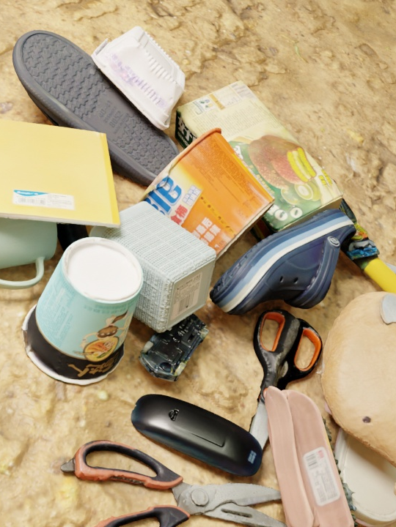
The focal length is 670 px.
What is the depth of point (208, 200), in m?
0.748
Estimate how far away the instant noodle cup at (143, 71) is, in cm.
92.8
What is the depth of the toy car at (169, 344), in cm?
71.8
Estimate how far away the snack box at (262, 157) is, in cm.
92.1
